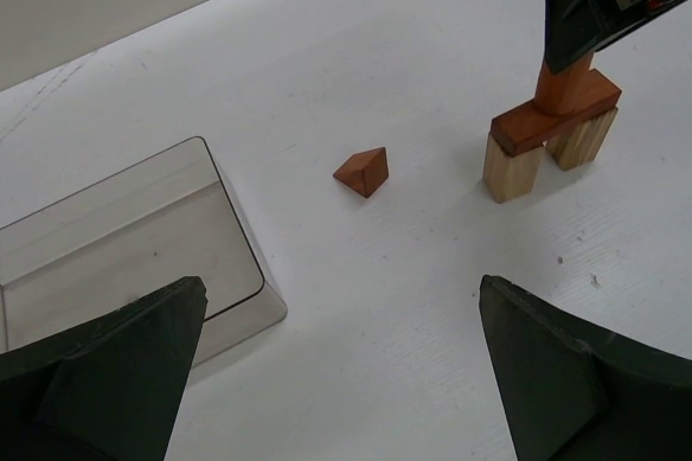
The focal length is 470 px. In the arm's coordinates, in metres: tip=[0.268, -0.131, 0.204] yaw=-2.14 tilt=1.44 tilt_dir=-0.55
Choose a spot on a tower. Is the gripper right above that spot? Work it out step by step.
Tower: pixel (553, 134)
Spot straight below the gripper: (391, 407)
Error right in the picture ~ 0.127 m
Error up in the picture ~ 0.165 m
Picture right, in the arm's axes = (cos(yaw), sin(yaw)) = (cos(-2.14), sin(-2.14)) = (-0.539, -0.842)
Picture up, in the arm's axes = (-sin(yaw), cos(yaw)) = (0.842, -0.539)
Move = error right * picture right + error up * picture up = 0.127 * (-0.539, -0.842) + 0.165 * (0.842, -0.539) = (0.070, -0.196) m
Target = tip + move = (0.268, -0.131) + (0.070, -0.196) = (0.338, -0.327) m
Length of the move = sqrt(0.070**2 + (-0.196)**2) = 0.208 m
Lined up (within 0.02 m)? 0.208 >= 0.02, so no
